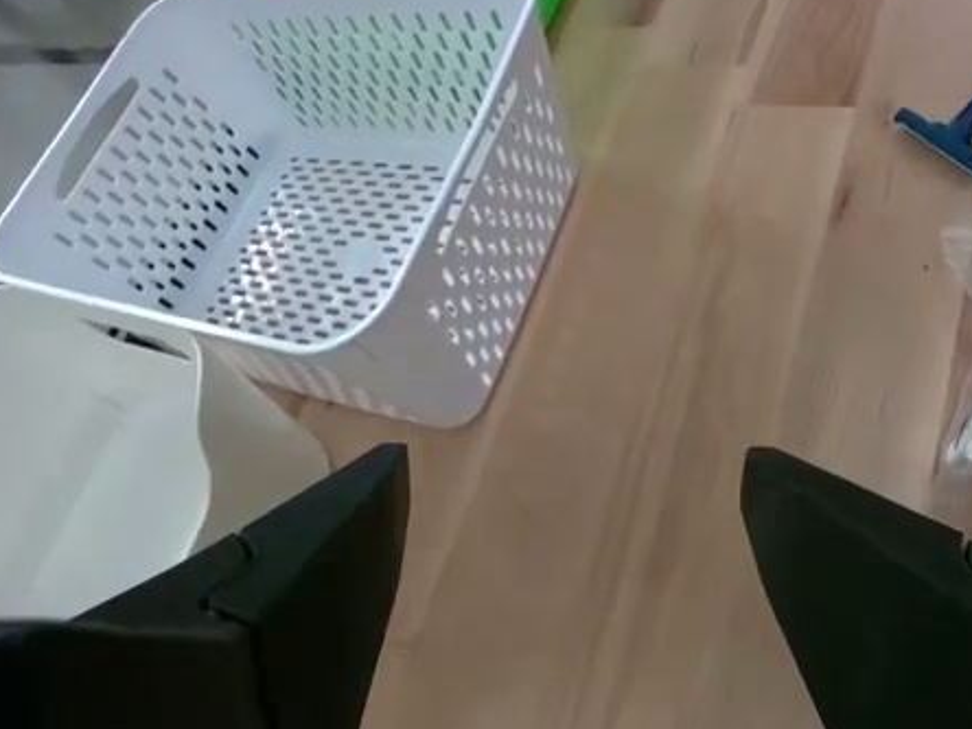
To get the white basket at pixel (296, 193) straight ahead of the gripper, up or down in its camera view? Up, in the camera frame.
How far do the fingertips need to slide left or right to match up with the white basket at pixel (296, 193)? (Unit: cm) Probably 11.7 centimetres left.
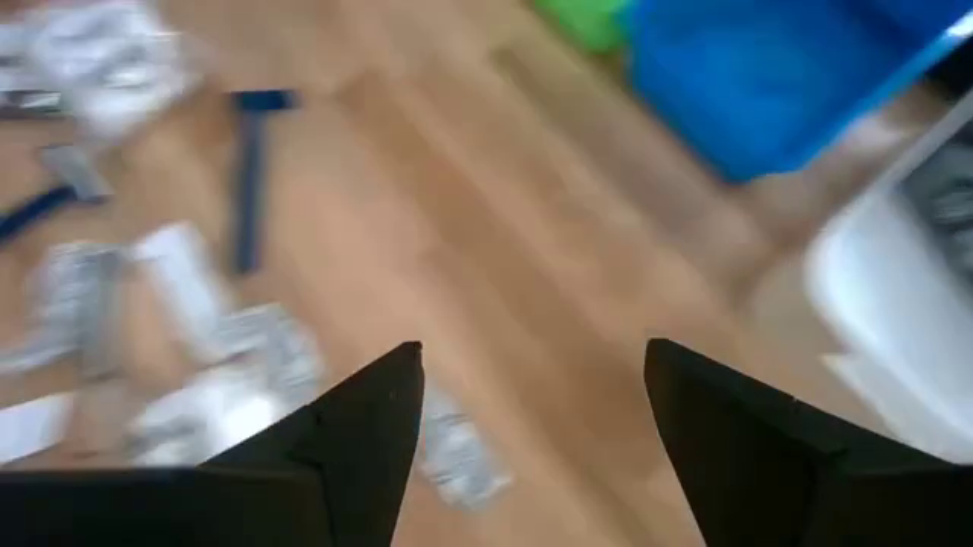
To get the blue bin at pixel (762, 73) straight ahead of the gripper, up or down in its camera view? Up, in the camera frame.
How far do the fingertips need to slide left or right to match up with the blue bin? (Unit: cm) Probably 14.4 centimetres right.
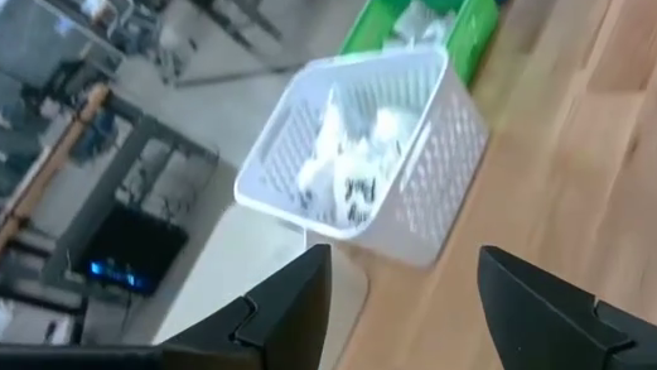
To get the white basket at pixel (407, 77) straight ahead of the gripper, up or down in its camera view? Up, in the camera frame.
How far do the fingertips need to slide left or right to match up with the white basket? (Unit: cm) Probably 2.2 centimetres right.
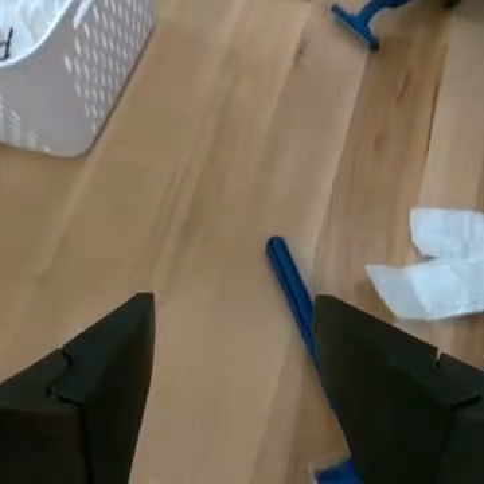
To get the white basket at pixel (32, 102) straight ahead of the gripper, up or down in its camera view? Up, in the camera frame.
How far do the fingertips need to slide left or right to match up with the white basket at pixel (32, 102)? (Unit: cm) Probably 8.9 centimetres left.
